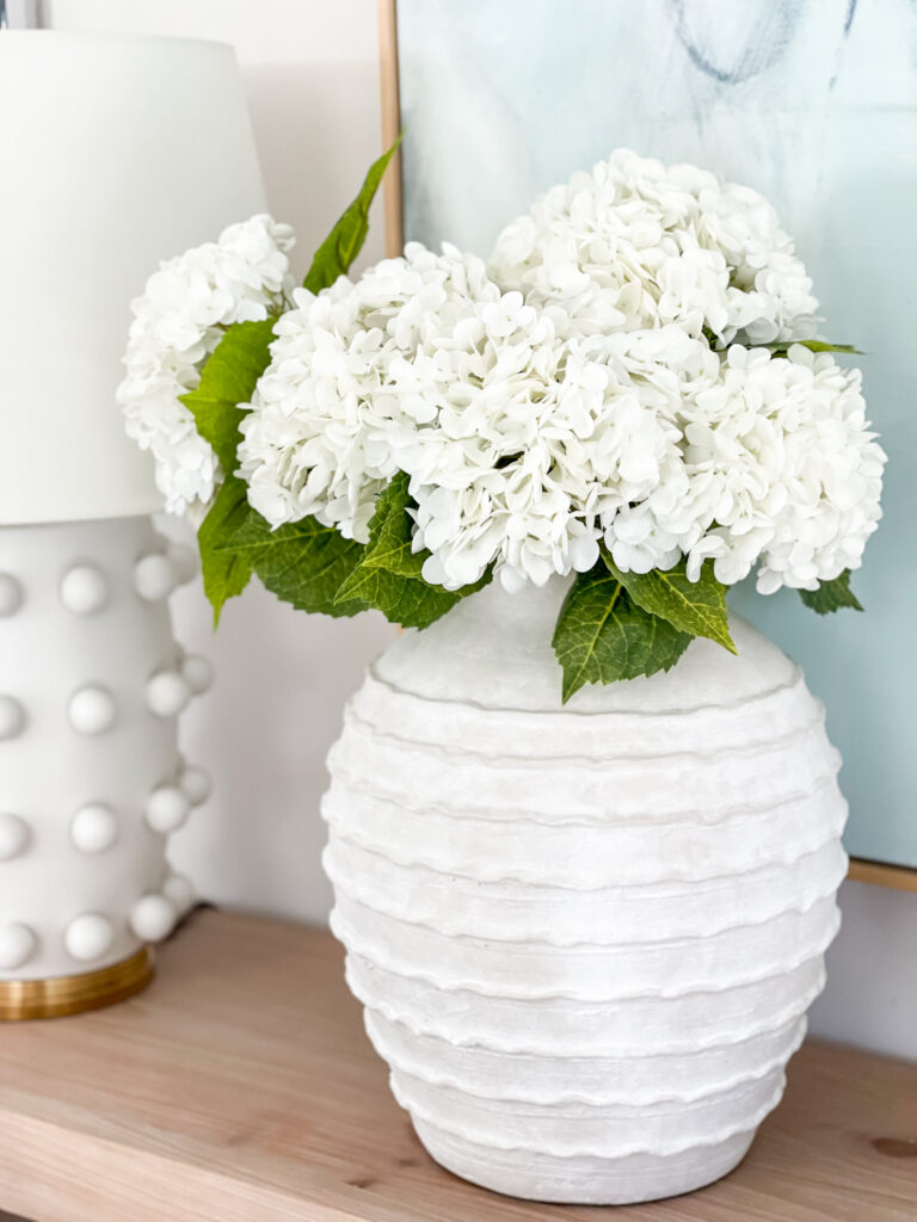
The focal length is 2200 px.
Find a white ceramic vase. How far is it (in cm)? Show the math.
Position in the image: (583, 900)
Edges: (535, 592), (632, 1198)
Span in pixels = √((632 − 535)² + (1198 − 592)²) = 614 px
Physical span ≈ 34.2 cm
Distance = focal length × physical span / span in pixels = 2200 × 34.2 / 614 = 122.5 cm
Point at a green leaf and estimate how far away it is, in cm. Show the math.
Position in the image: (399, 567)
Edges: (379, 497), (414, 627)
Span in pixels = √((414 − 379)² + (627 − 497)²) = 135 px
Physical span ≈ 7.3 cm
Distance = focal length × physical span / span in pixels = 2200 × 7.3 / 135 = 119.0 cm
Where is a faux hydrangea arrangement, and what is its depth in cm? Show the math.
Position in the image: (517, 414)
Edges: (119, 396), (872, 433)
Span in pixels = √((872 − 119)² + (433 − 396)²) = 754 px
Physical span ≈ 40.5 cm
Distance = focal length × physical span / span in pixels = 2200 × 40.5 / 754 = 118.2 cm
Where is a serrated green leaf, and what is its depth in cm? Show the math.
Position in the image: (348, 232)
Edges: (313, 292), (399, 136)
Span in pixels = √((399 − 313)² + (292 − 136)²) = 178 px
Physical span ≈ 11.2 cm
Distance = focal length × physical span / span in pixels = 2200 × 11.2 / 178 = 138.4 cm
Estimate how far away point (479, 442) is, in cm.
113.2
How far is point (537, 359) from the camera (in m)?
1.122
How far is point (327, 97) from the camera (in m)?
1.626
